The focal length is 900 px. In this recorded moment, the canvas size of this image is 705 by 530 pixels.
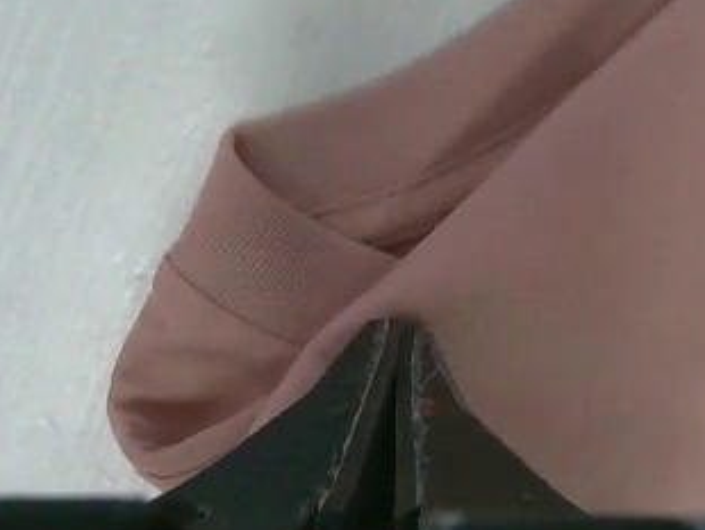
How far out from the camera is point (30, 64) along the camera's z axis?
0.543ft

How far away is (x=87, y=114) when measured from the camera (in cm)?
16.7

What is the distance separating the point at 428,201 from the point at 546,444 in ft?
0.159

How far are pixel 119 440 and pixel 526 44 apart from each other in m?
0.106

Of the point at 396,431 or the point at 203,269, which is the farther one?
the point at 203,269

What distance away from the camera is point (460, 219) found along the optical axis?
0.501 feet

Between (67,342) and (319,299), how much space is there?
0.051m

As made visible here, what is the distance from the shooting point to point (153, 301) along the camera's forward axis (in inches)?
6.71

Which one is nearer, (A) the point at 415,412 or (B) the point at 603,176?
(A) the point at 415,412

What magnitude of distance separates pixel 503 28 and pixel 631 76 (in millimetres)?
25

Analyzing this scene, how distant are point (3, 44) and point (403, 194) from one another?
3.03 inches

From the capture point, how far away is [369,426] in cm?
9.9

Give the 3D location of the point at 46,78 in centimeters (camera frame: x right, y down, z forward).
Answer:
(-5.5, -3.4, 16.6)

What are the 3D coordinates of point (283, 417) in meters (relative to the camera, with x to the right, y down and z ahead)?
(-0.008, 0.017, 0.102)

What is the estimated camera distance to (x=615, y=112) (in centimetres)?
15.2

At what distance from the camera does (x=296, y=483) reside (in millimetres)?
83

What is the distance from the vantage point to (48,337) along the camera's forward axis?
0.175m

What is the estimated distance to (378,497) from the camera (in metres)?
0.079

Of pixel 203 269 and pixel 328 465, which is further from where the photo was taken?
pixel 203 269

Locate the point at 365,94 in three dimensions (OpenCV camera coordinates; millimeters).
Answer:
(2, -31, 164)

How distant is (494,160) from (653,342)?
0.142ft
